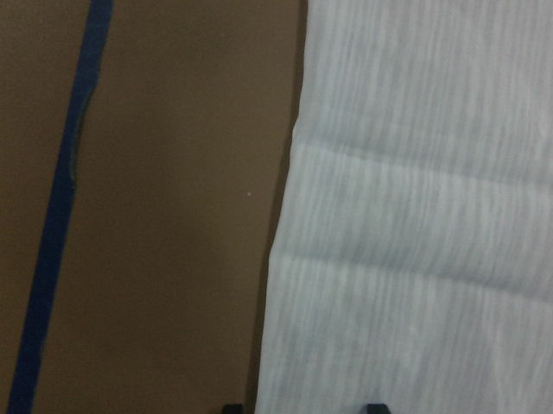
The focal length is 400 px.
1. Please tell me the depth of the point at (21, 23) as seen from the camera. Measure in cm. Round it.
~16 cm
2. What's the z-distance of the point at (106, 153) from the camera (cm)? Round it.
~16 cm
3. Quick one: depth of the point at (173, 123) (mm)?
~161 mm
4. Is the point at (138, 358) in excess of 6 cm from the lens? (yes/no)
yes
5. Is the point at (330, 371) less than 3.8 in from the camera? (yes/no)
no
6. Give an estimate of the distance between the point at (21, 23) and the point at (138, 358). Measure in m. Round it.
~0.14 m
